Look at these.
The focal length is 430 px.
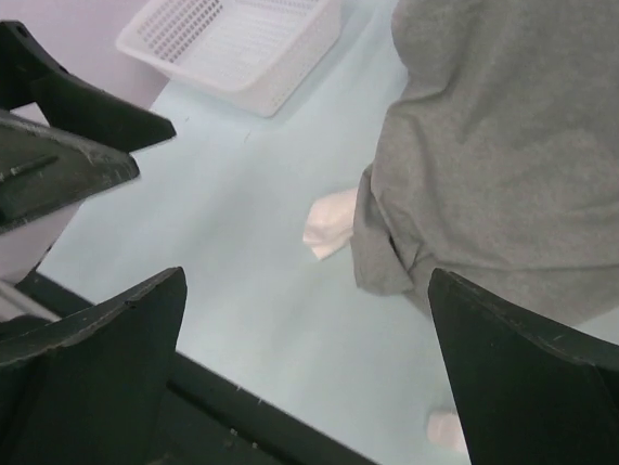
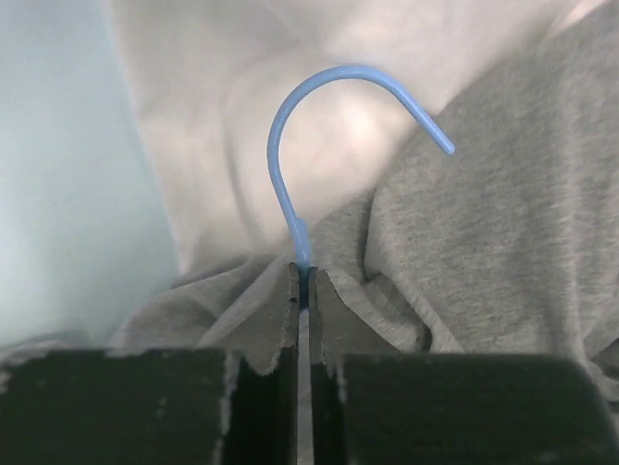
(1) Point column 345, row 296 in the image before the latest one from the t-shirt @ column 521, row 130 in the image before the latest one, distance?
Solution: 244 millimetres
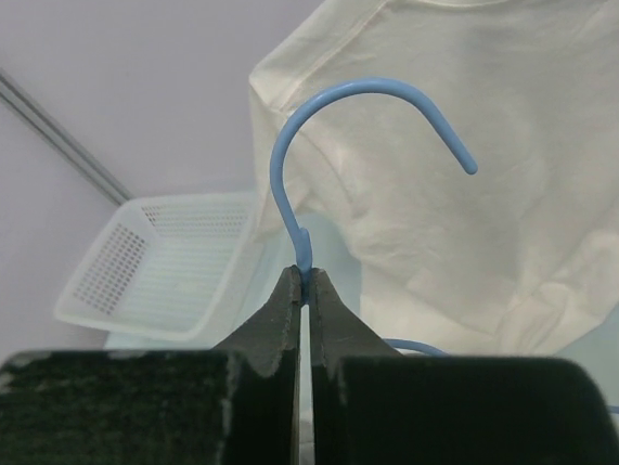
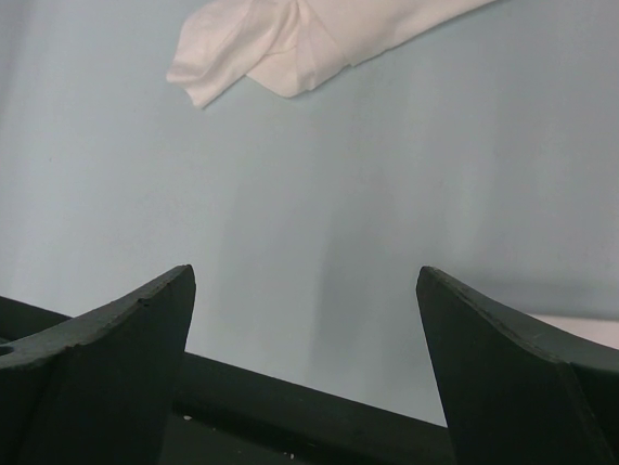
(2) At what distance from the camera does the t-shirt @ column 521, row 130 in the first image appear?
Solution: Roughly 402 millimetres from the viewpoint.
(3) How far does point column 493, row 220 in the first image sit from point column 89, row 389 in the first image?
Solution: Approximately 402 millimetres.
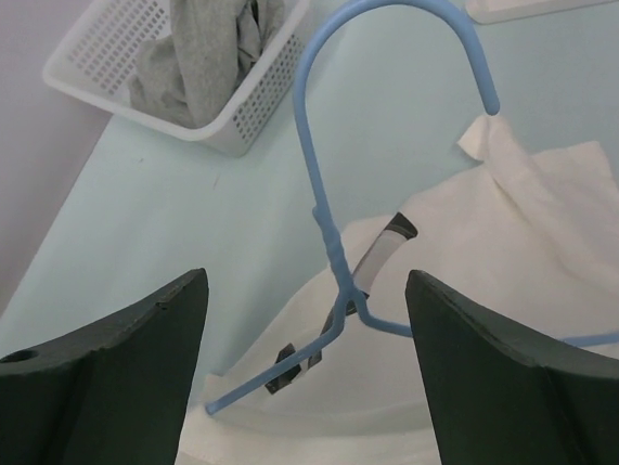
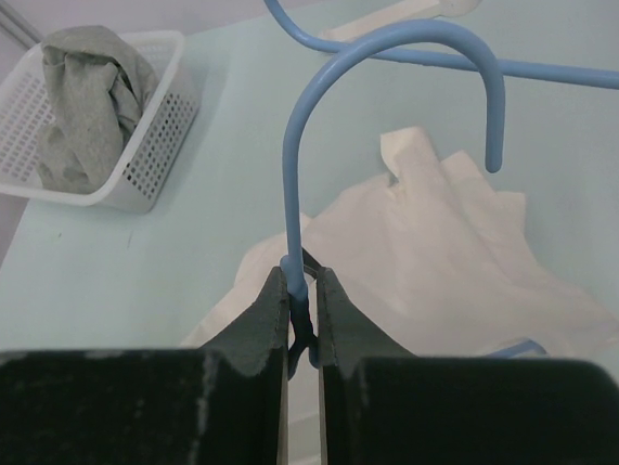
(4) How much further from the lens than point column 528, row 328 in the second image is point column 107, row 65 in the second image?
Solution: by 44 millimetres
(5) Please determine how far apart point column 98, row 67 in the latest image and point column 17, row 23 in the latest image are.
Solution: Close to 407 millimetres.
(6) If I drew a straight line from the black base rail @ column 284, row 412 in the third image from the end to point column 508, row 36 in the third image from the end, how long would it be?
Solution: 273 millimetres or so.
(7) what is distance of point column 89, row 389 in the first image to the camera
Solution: Depth: 85 millimetres.
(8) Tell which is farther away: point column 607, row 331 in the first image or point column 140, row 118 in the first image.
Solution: Point column 607, row 331 in the first image is deeper.
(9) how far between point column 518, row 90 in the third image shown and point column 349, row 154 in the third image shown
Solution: My estimate is 149 millimetres.
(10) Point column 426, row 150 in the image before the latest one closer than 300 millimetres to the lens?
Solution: no
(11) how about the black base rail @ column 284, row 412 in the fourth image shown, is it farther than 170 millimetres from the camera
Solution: yes
